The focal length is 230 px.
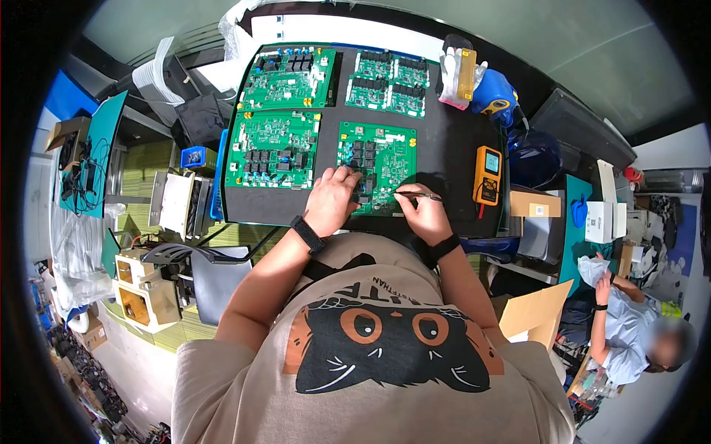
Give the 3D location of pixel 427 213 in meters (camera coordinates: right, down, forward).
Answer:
(0.096, -0.021, 0.388)

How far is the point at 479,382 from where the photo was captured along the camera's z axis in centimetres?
15.4

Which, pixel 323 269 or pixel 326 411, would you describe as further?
pixel 323 269

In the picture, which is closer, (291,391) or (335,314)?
(291,391)

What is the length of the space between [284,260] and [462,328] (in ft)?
0.875

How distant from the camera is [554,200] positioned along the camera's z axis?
0.671m

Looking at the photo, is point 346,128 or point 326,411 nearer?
point 326,411

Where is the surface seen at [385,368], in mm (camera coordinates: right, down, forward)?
(12, 122, 166)

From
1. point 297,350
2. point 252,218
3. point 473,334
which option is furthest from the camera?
point 252,218

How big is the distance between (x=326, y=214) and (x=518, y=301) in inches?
23.42

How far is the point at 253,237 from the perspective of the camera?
3.891ft

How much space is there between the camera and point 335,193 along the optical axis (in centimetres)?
37.0

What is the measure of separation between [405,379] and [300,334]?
0.335ft

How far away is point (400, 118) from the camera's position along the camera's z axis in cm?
48.1

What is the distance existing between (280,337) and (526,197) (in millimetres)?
787

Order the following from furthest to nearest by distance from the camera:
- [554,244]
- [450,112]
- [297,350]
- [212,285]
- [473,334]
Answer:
[554,244] → [212,285] → [450,112] → [473,334] → [297,350]

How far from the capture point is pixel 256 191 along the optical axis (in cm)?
43.5

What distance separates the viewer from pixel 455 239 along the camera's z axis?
0.400 m

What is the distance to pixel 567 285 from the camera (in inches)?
23.09

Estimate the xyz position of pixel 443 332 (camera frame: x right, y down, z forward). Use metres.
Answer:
(0.071, 0.106, 0.199)

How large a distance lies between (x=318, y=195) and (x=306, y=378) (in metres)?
0.291

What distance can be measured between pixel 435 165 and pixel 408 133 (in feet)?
0.314

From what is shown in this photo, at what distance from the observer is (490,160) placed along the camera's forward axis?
49.6 cm
